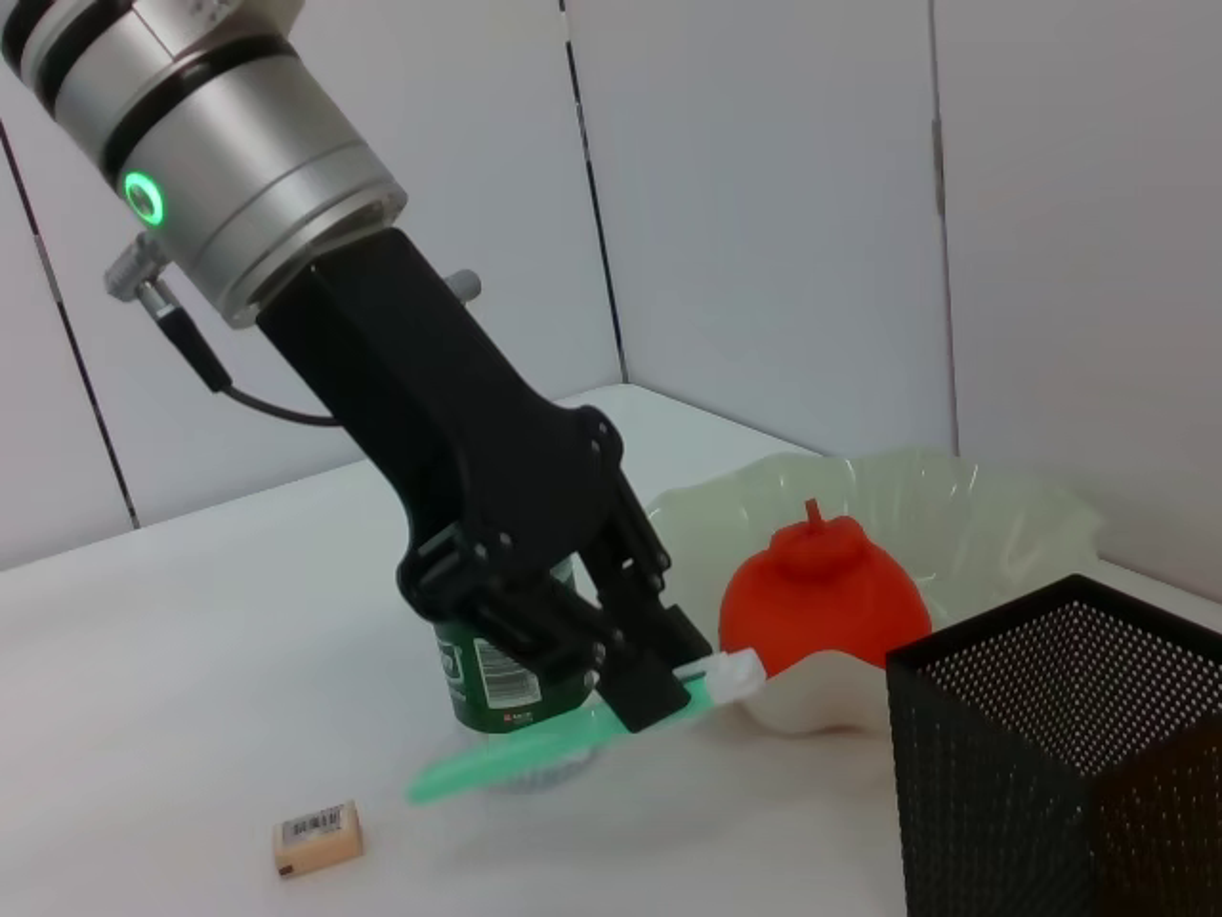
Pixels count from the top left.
The true width of the eraser seen at x=316, y=841 is 0.021 m.
Taking depth into account, the bottle seen at x=499, y=698 and the eraser seen at x=316, y=841 are 0.086 m apart.
As far as I can tell, the eraser seen at x=316, y=841 is 0.442 m from the camera.
Of the fruit plate seen at x=982, y=535 and the bottle seen at x=499, y=698, the one nearer the lens is the bottle.
